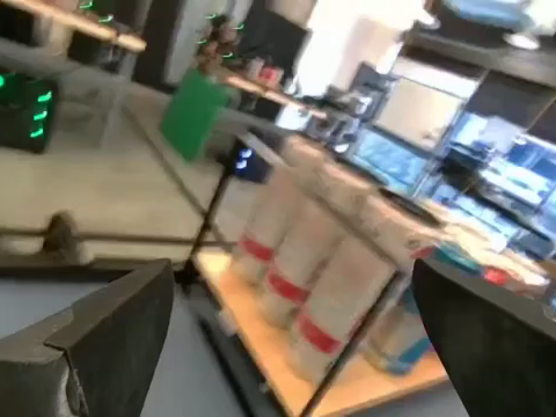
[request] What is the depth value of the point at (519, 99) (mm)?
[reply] 3571 mm
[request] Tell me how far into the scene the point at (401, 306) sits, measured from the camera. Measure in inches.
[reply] 13.7 in
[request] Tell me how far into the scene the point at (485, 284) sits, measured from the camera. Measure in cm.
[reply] 8.7 cm
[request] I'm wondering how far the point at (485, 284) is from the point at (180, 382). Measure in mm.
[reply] 309 mm
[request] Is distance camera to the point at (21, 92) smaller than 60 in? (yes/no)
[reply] No
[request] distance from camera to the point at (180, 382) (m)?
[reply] 0.329 m
